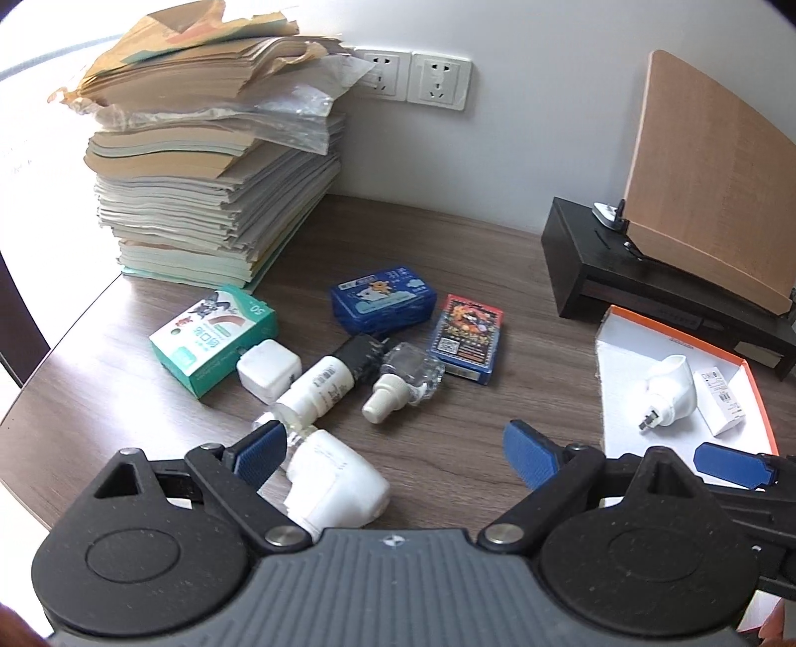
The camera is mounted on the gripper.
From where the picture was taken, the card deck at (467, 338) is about 0.338 m away.
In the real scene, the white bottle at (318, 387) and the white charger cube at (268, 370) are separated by 0.045 m, point to point.
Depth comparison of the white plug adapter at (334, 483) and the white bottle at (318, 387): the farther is the white bottle.
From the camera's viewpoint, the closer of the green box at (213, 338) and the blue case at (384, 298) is the green box.
